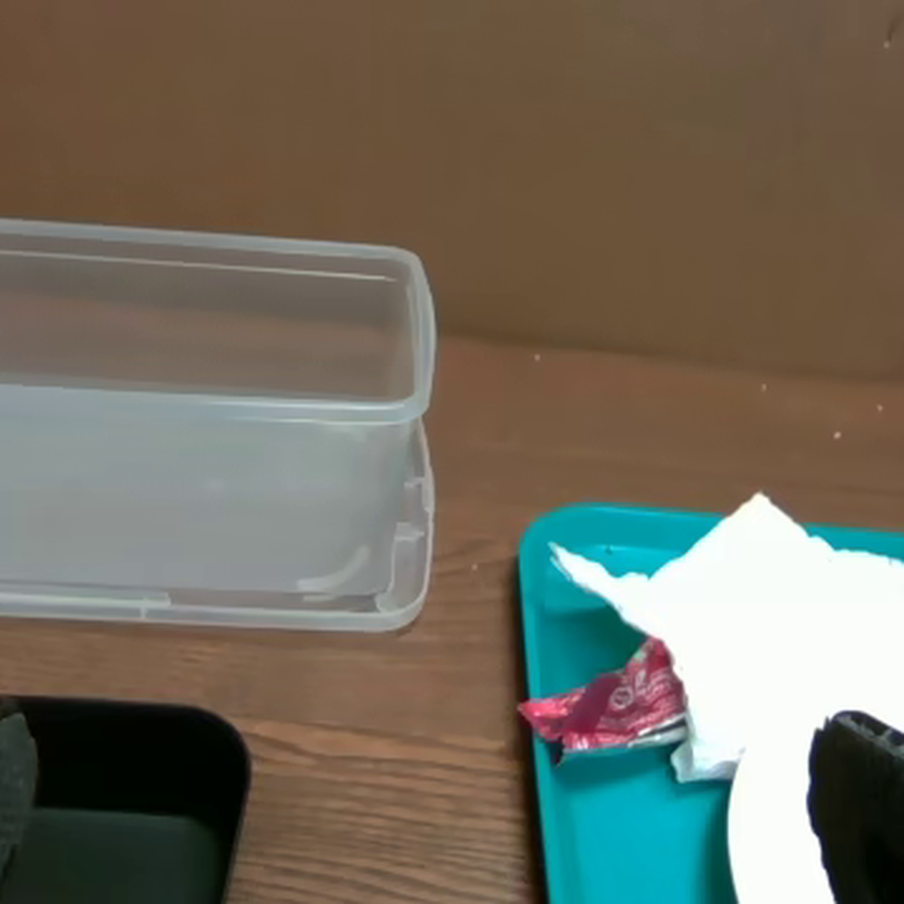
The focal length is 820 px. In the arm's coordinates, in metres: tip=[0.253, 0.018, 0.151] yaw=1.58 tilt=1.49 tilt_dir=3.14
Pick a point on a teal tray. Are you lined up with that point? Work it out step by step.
Teal tray: at (634, 827)
Spot straight below the gripper: below the image
Offset right in the image ≈ 0.085 m
Offset up in the image ≈ 0.103 m
Image right, in the arm's axes = (cos(yaw), sin(yaw)) = (cos(1.58), sin(1.58)) = (-0.009, 1.000)
Image up, in the arm's axes = (-sin(yaw), cos(yaw)) = (-1.000, -0.009)
Move = offset right × image right + offset up × image up = 0.085 × (-0.009, 1.000) + 0.103 × (-1.000, -0.009) = (-0.104, 0.084) m
Target = tip + move = (0.253, 0.018) + (-0.104, 0.084) = (0.149, 0.102) m
Distance to move = √((-0.104)² + 0.084²) = 0.134 m
Lined up (within 0.02 m)? 0.134 ≥ 0.02, so no
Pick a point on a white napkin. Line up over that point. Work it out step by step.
White napkin: at (789, 618)
Spot straight below the gripper: below the image
Offset right in the image ≈ 0.165 m
Offset up in the image ≈ 0.189 m
Image right, in the arm's axes = (cos(yaw), sin(yaw)) = (cos(1.58), sin(1.58)) = (-0.009, 1.000)
Image up, in the arm's axes = (-sin(yaw), cos(yaw)) = (-1.000, -0.009)
Move = offset right × image right + offset up × image up = 0.165 × (-0.009, 1.000) + 0.189 × (-1.000, -0.009) = (-0.190, 0.163) m
Target = tip + move = (0.253, 0.018) + (-0.190, 0.163) = (0.063, 0.181) m
Distance to move = √((-0.190)² + 0.163²) = 0.250 m
Lined up to begin with (within 0.02 m)? 0.250 ≥ 0.02, so no
